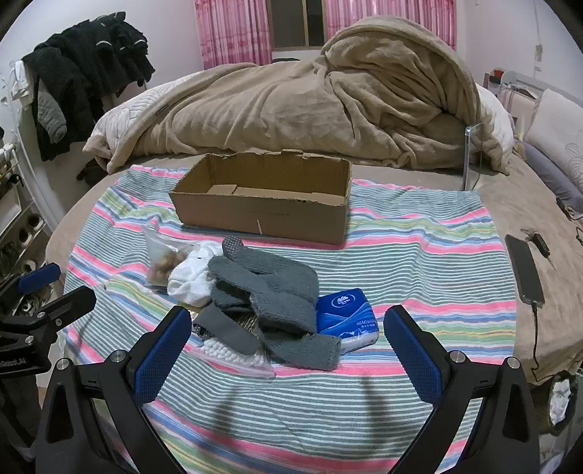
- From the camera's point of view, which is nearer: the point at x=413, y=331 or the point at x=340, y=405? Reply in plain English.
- The point at x=413, y=331, by the look of it.
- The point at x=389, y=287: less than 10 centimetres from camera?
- No.
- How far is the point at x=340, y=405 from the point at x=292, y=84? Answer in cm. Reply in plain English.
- About 67.3 centimetres.
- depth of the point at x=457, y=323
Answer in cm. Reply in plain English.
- Around 21.0 centimetres.
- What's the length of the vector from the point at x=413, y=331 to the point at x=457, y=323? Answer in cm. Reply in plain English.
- Straight line: 20.3 centimetres.
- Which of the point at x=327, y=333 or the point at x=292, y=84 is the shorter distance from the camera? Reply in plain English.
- The point at x=327, y=333 is the nearer one.
